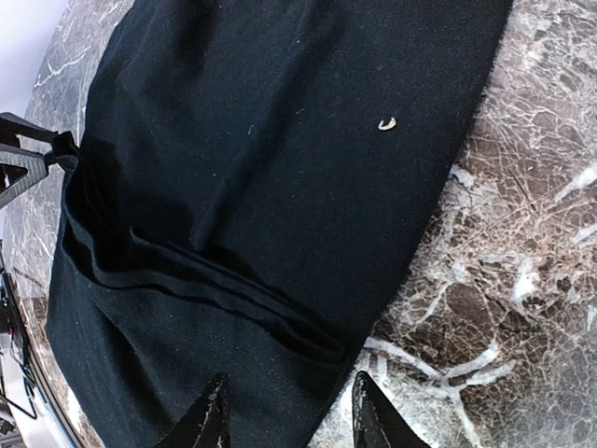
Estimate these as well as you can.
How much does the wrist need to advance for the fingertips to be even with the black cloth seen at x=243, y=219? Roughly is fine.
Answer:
Approx. 6 centimetres.
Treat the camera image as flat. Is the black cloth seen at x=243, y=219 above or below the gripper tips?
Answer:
In the camera image, the black cloth seen at x=243, y=219 is above the gripper tips.
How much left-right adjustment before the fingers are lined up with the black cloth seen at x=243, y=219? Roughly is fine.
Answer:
Approximately 2 centimetres to the left.
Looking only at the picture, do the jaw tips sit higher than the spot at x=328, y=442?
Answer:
Yes.
